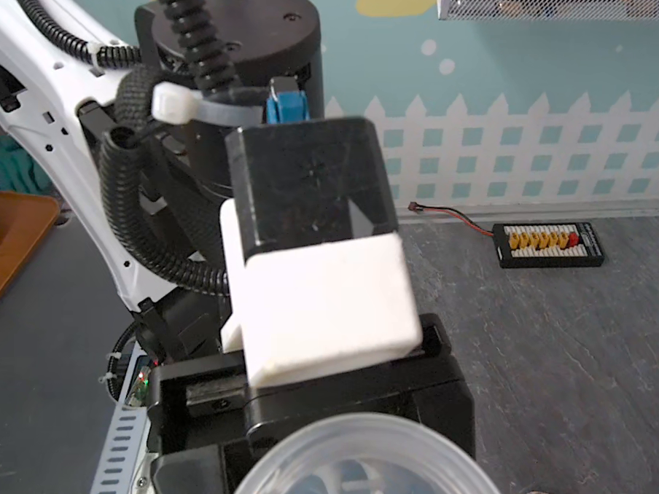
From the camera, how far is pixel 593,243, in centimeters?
roughly 68.6cm
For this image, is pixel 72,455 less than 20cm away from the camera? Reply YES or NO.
NO
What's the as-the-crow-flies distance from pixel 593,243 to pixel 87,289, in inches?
roughly 28.0in
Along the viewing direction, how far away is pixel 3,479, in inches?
roughly 20.5in
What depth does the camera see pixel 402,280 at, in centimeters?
roughly 9.6cm
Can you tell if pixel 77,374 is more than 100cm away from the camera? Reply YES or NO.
NO
